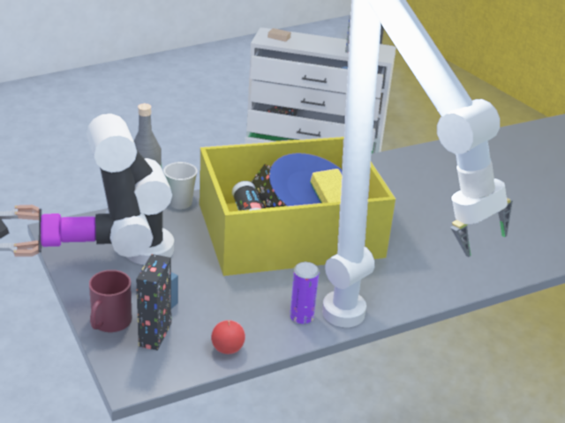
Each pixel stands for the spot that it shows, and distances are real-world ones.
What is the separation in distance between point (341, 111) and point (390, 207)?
68.00 inches

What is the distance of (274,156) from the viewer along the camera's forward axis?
2.247m

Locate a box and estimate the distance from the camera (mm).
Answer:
[154,301], 1755 mm

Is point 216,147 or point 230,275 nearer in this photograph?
point 230,275

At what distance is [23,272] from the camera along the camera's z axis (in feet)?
10.936

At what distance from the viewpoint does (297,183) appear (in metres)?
2.150

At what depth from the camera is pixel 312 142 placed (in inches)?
88.71

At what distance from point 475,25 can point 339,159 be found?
9.687ft

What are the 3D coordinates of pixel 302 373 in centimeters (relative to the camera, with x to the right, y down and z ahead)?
(6.7, 54.3, 298.8)

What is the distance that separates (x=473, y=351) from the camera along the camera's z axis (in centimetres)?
313.5

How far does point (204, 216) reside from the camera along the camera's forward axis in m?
2.221

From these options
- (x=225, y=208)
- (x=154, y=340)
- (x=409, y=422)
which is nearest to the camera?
(x=154, y=340)

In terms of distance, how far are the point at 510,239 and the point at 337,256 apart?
0.599m

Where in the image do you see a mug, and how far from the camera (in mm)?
[110, 306], 1823 mm

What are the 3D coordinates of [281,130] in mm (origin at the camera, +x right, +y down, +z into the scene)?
(-6, -343, 3789)

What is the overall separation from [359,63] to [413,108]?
10.192 feet

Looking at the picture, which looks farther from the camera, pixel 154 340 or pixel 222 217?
pixel 222 217

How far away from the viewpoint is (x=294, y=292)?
6.183ft

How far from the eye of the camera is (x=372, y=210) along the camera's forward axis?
2.050m
